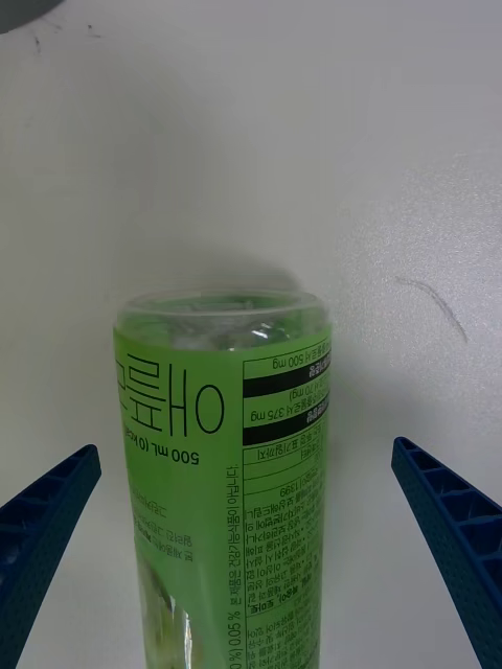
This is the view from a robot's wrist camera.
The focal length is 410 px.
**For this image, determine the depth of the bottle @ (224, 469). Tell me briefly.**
Depth: 10.1 cm.

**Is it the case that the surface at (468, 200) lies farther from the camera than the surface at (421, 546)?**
No.

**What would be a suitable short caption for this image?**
Green-labelled bottle between gripper fingers

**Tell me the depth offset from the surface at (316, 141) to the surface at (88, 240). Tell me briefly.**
Something like 2.3 cm.

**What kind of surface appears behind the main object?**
A plain whitish-grey surface

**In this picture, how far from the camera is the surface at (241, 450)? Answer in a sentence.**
It's 10.0 cm away.

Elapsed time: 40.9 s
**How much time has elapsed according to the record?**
40.9 s

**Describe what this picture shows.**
A bottle with a green label printed in Korean appears upside down against a pale, lightly scuffed surface, with dark blue gripper fingers at either side.

